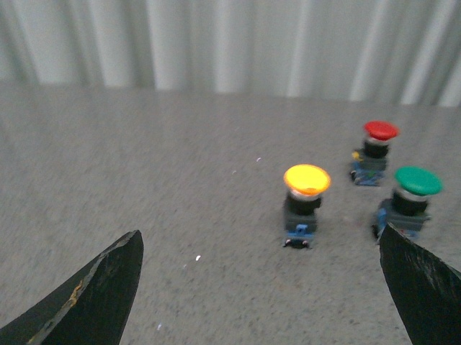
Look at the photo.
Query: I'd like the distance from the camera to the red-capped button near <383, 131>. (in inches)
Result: 12.7in.
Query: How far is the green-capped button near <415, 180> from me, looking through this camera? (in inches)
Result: 9.7in.
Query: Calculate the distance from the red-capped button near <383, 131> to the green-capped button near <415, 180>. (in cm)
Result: 9.4cm.
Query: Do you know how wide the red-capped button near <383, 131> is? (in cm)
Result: 3.5cm.
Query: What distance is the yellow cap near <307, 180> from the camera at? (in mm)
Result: 245mm.
